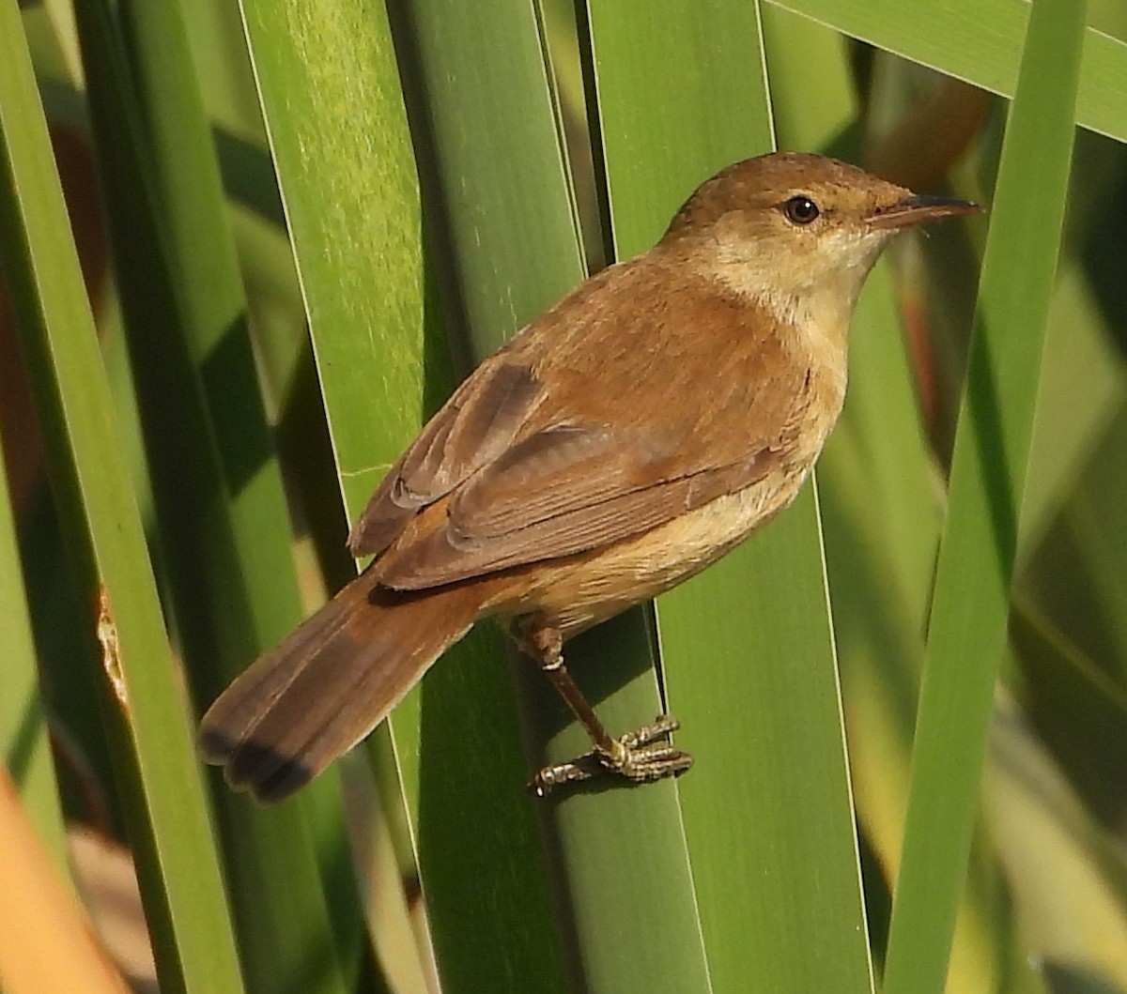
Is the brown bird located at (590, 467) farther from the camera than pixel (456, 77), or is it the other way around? Of the brown bird located at (590, 467) and pixel (456, 77), the more distant from the viewpoint is the brown bird located at (590, 467).
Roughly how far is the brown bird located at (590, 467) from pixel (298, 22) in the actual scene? The real-world distance between the brown bird located at (590, 467) and pixel (298, 22) is approximately 77 millimetres.
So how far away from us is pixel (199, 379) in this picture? Pixel (199, 379) has a depth from the camera of 300 millimetres.
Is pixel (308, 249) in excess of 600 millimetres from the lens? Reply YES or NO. NO
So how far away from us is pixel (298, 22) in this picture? The estimated depth of pixel (298, 22) from the camera is 289 millimetres.
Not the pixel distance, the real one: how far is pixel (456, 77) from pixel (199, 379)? As the crow flies, pixel (456, 77) to pixel (199, 379) is 55 millimetres.
